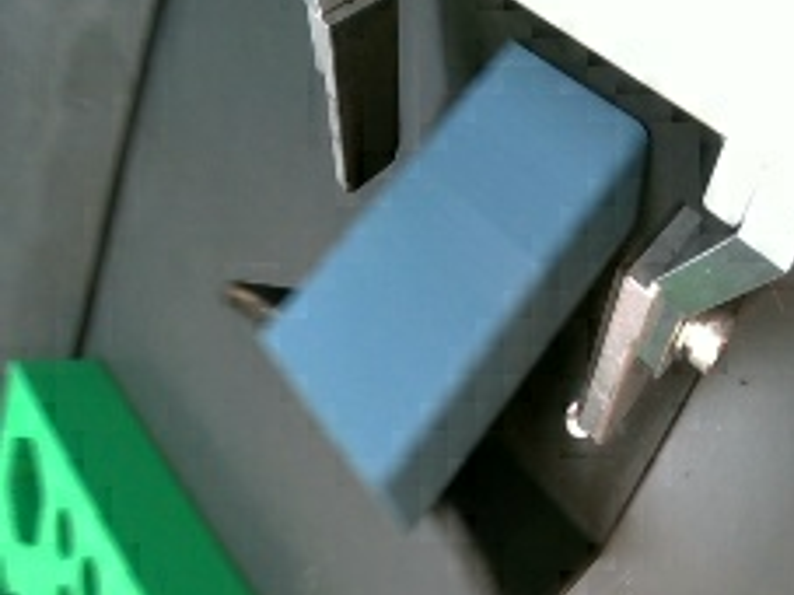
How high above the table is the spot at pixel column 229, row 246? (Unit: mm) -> 0 mm.
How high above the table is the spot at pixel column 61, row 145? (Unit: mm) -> 30 mm.
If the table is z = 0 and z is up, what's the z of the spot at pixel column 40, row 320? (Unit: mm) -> 23 mm.
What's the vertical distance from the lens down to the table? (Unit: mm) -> 188 mm.
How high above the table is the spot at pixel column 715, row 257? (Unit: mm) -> 78 mm.
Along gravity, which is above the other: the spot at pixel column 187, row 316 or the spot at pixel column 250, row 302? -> The spot at pixel column 250, row 302.
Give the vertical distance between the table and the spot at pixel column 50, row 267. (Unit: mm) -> 23 mm.
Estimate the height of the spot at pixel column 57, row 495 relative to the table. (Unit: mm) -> 50 mm.
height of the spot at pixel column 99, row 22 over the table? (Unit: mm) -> 25 mm.
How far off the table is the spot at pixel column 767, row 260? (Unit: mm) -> 80 mm.
